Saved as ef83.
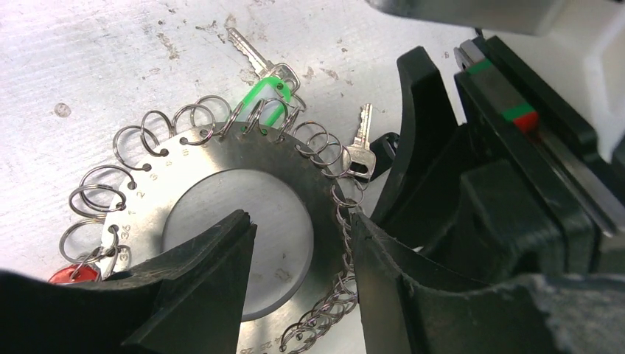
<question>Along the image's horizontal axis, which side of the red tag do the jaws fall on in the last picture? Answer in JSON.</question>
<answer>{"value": "right"}</answer>
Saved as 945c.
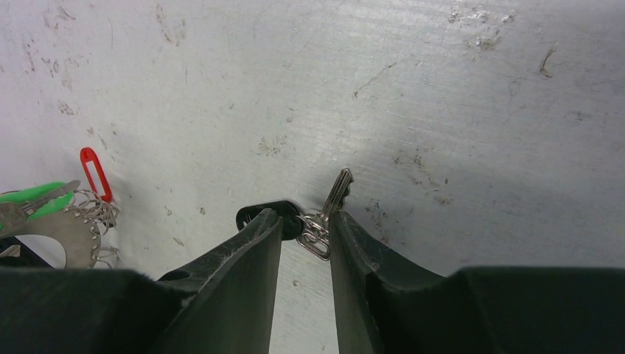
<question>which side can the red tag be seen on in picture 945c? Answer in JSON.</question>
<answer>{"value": "left"}</answer>
